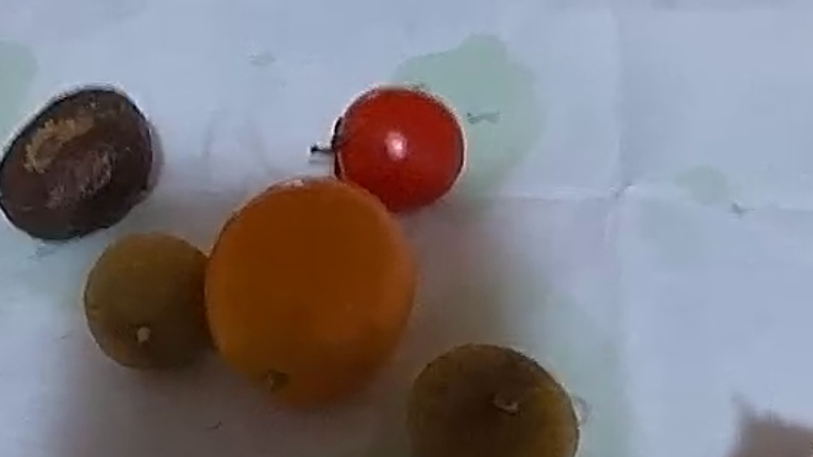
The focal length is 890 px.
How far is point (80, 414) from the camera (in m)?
0.167
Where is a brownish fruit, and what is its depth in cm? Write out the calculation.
Pixel: (490, 422)
Opposite edges: (407, 422), (578, 422)
Size in pixels = 578 - 407 = 171 px
Actual size ≈ 2.6 cm
Distance = focal length · actual size / size in pixels = 890 · 2.6 / 171 = 13.5 cm
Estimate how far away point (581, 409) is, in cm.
15.1
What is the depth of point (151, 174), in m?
0.215
